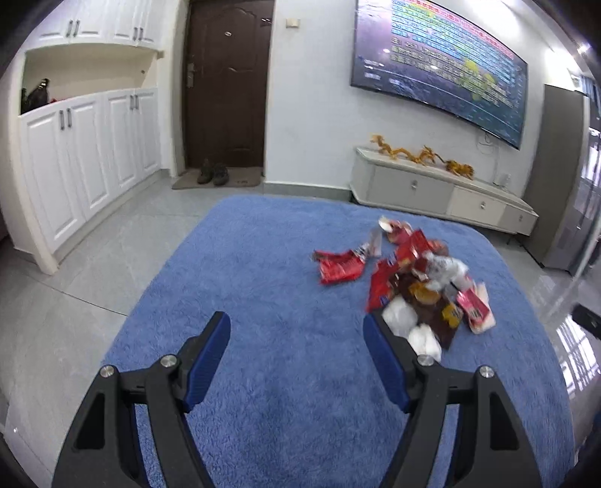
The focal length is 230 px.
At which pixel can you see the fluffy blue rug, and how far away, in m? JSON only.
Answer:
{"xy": [263, 263], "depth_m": 0.284}

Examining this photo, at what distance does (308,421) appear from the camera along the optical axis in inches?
5.51

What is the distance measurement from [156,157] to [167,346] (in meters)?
2.183

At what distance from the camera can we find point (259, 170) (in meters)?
2.001

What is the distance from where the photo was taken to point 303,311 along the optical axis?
0.230m

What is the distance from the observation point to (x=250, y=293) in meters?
0.244

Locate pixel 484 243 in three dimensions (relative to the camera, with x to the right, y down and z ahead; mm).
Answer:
(396, -20, 370)

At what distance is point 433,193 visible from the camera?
1.225 metres

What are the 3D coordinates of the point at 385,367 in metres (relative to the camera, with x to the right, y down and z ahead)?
(0.034, 0.045, 0.078)

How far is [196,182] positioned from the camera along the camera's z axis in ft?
5.753

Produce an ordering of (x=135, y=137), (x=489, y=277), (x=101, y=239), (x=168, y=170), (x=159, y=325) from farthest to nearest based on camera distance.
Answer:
(x=168, y=170), (x=135, y=137), (x=101, y=239), (x=489, y=277), (x=159, y=325)

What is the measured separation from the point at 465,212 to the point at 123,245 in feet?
7.103

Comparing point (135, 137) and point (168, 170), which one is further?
point (168, 170)

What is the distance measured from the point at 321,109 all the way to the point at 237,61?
3.485 feet

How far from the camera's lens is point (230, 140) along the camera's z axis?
1.914 m

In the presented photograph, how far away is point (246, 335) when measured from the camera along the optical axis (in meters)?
0.201

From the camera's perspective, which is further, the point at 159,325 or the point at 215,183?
the point at 215,183

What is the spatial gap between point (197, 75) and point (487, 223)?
9.129 ft
